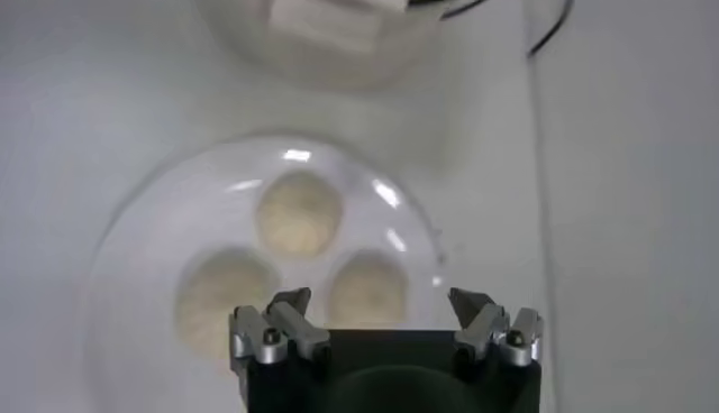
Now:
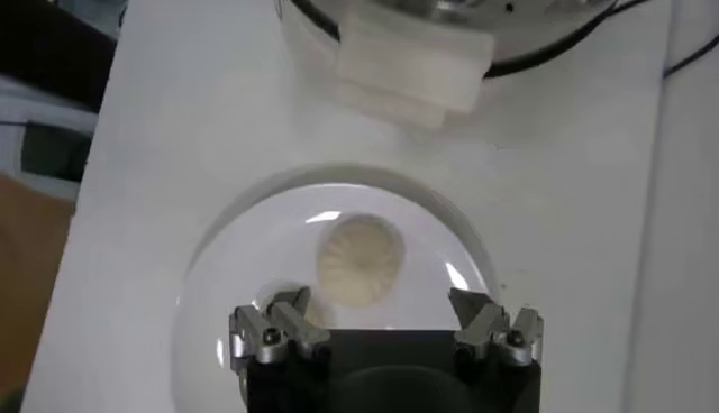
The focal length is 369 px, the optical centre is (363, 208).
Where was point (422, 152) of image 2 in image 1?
[349, 115]
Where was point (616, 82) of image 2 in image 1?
[501, 58]
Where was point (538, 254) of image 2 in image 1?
[462, 200]
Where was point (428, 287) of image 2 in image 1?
[370, 240]
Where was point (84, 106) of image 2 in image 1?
out of view
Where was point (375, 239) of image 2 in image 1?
[313, 194]
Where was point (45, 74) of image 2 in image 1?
out of view
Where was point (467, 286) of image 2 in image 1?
[404, 230]
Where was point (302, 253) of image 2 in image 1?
[240, 212]
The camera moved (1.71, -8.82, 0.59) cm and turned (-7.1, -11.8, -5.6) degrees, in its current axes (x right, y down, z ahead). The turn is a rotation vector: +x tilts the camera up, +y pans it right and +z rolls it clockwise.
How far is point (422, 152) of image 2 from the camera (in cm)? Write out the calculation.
In image 1: (349, 115)
Lens distortion: small
With the camera's turn undone = (349, 115) rotated by (7.1, 11.8, 5.6) degrees = (439, 65)
Disparity in y = 65 - 152 = -87 px
Pixels from centre = 65 - 208 = -143 px
Depth = (focal length · move down - pixels from centre · move ahead) / disparity = (369 · (-8.82) - (-143) · 0.59) / (-87) = (-3254.58 - (-84.37)) / (-87) = -3170.21 / (-87) = 36.4 cm
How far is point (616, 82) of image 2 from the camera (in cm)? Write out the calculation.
In image 1: (501, 58)
Lens distortion: small
With the camera's turn undone = (501, 58) rotated by (7.1, 11.8, 5.6) degrees = (629, 1)
Disparity in y = 1 - 82 = -81 px
Pixels from centre = 1 - 208 = -207 px
Depth = (focal length · move down - pixels from centre · move ahead) / disparity = (369 · (-8.82) - (-207) · 0.59) / (-81) = (-3254.58 - (-122.13)) / (-81) = -3132.45 / (-81) = 38.7 cm
